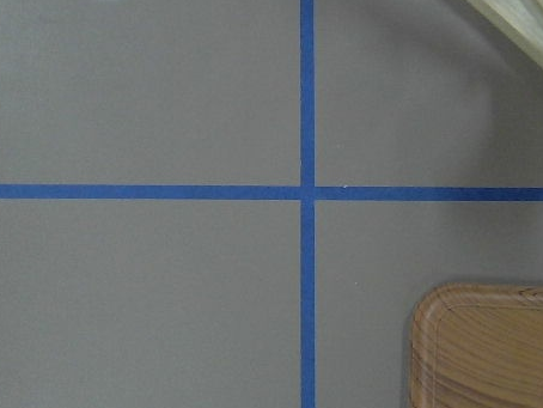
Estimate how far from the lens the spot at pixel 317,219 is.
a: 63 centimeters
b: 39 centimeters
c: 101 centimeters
b
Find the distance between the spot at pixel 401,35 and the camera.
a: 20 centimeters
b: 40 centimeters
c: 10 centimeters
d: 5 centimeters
b
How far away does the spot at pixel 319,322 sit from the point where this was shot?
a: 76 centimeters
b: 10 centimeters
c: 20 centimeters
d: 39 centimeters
d
